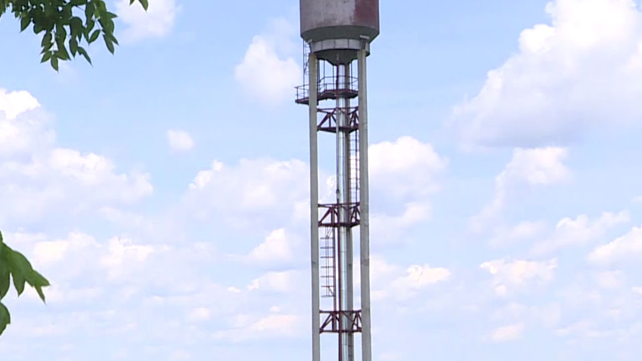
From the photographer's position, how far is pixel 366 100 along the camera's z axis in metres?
37.6

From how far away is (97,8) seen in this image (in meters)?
6.29

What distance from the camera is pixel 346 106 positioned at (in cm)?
3804

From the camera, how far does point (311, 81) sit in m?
38.0

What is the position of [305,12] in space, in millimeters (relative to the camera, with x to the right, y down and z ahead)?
(-586, -6161, 38769)

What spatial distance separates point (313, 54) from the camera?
127 ft

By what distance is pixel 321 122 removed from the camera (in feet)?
123

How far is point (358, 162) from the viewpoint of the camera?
3734 cm

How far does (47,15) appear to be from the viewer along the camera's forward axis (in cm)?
639

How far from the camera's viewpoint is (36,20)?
21.1ft
